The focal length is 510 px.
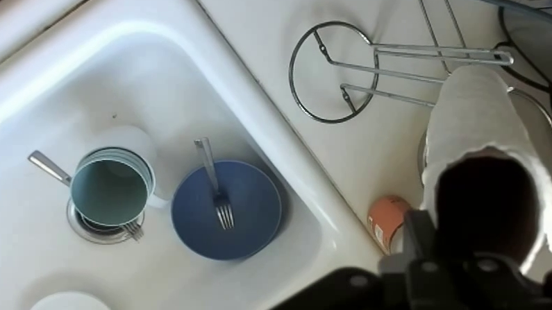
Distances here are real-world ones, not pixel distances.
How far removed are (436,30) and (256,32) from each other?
23.8 centimetres

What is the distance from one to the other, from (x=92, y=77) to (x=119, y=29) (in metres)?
0.218

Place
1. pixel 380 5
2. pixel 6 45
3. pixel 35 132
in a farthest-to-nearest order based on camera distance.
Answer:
1. pixel 35 132
2. pixel 380 5
3. pixel 6 45

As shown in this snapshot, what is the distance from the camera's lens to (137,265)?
0.893 metres

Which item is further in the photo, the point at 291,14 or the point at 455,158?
the point at 291,14

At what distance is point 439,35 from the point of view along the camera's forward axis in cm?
67.0

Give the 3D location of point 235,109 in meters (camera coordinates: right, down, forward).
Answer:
(-0.049, -0.055, 0.649)

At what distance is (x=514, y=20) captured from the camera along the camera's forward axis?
62.5 cm

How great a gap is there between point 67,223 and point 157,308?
0.676 feet

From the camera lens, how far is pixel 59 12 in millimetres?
591

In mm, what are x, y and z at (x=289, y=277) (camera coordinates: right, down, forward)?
(22, 186, 766)

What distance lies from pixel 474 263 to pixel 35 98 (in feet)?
1.948

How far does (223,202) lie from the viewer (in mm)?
840

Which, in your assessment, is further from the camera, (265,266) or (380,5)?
(265,266)

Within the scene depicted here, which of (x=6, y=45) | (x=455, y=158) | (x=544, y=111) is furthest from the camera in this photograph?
(x=544, y=111)

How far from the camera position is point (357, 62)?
664 millimetres

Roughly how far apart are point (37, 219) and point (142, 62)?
0.303 meters

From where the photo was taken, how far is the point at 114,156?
650 millimetres

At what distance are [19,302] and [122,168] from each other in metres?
0.361

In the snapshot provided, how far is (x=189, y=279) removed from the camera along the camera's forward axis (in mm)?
906

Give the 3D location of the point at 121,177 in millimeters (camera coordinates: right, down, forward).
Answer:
(-193, 30, 677)

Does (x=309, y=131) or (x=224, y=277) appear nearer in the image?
(x=309, y=131)

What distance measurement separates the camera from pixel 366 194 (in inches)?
28.34
